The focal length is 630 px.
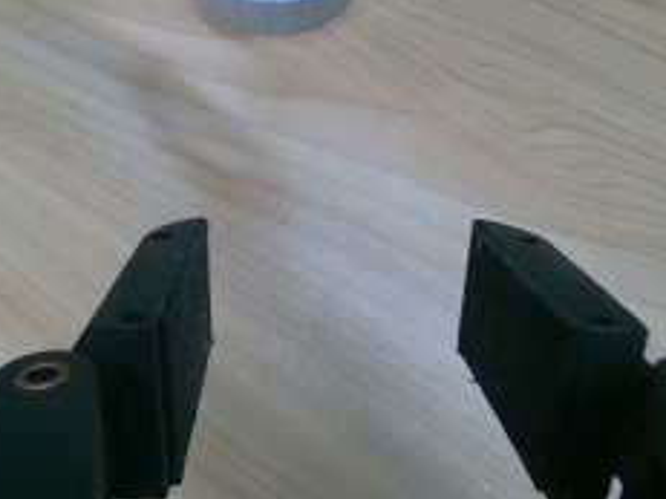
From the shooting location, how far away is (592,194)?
200 millimetres

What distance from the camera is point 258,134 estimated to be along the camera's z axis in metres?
0.192

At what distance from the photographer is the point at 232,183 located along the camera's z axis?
0.608 feet

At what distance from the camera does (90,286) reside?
0.168 metres

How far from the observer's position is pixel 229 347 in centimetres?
16.7

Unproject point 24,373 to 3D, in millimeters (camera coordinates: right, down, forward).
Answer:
(-33, 13, 65)

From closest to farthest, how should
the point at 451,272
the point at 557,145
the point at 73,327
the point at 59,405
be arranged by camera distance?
the point at 59,405, the point at 73,327, the point at 451,272, the point at 557,145

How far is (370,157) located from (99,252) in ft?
0.280

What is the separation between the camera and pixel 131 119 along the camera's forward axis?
189 millimetres

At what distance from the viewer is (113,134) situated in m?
0.186

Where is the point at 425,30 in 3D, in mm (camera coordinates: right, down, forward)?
(31, -75, 216)

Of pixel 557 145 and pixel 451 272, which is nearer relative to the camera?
pixel 451 272

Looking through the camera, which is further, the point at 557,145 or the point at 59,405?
the point at 557,145

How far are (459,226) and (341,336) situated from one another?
5.0 cm

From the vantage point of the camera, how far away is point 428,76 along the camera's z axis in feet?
0.686

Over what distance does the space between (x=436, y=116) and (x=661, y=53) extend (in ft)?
0.290

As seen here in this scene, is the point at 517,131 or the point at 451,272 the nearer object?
the point at 451,272

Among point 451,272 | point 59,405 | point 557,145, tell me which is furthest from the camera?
point 557,145

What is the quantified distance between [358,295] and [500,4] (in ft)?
0.399

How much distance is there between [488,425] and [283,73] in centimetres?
12.3

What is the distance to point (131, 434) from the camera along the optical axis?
0.073 m

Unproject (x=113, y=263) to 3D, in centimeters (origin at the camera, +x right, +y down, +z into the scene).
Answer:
(-6.1, 0.4, 17.1)

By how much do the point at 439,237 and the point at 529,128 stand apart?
0.168ft
